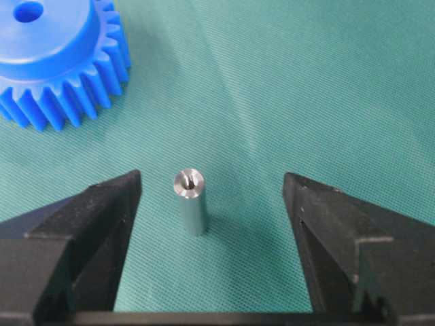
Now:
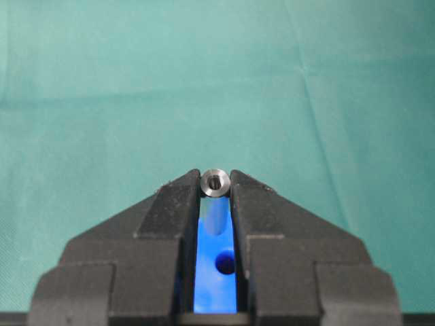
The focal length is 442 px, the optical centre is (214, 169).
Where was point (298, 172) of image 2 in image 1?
out of view
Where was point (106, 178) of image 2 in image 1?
out of view
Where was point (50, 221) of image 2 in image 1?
out of view
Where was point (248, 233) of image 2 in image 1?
on the gripper
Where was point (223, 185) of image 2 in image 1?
moved
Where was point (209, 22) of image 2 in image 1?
out of view
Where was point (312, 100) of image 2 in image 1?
out of view
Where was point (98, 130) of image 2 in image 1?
out of view
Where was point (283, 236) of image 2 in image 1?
on the gripper
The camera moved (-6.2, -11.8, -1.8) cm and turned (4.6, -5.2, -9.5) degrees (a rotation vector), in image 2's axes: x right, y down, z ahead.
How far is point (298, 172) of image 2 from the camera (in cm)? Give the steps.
Same point in image 1: out of view, so can't triangulate
Depth by eye ≈ 31.3 cm
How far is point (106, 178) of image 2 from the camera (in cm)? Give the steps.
Same point in image 1: out of view, so can't triangulate
Depth by eye ≈ 31.1 cm
